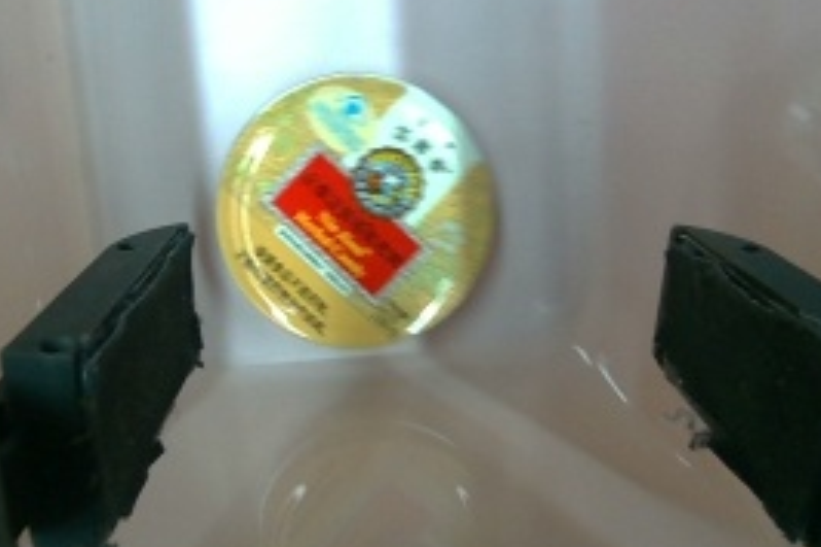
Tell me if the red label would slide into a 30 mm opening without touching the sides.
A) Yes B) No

A

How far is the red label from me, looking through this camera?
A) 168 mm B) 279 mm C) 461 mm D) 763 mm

A

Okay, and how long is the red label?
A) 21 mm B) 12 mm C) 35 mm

C

